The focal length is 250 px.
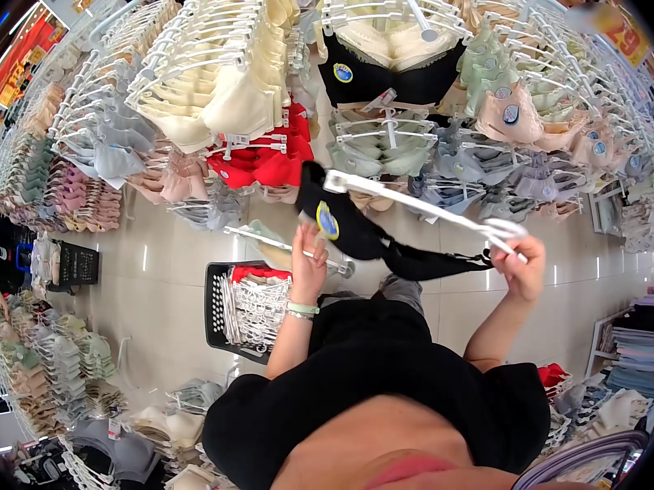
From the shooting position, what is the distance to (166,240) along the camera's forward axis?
1.543 m

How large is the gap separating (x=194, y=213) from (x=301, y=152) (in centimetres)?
64.6

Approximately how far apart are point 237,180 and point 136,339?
1674 millimetres

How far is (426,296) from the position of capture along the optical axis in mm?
1357

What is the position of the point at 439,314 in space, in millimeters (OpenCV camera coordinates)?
(674, 415, 1357)

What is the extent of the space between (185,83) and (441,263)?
614 mm

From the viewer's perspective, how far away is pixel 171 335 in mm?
1524

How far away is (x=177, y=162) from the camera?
0.723 m

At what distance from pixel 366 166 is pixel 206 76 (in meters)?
0.497

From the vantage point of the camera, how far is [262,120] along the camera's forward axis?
468 mm

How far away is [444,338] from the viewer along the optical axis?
4.448ft

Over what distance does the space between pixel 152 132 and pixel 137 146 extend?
0.076m

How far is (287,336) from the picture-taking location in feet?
1.449

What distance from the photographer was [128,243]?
1.481 metres

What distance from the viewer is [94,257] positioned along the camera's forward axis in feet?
4.584

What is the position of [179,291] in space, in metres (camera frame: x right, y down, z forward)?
(-1.028, 0.327, 1.520)

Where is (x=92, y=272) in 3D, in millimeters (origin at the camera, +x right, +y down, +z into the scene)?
(-1912, 236, 1369)

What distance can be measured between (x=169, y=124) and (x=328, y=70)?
1.095ft
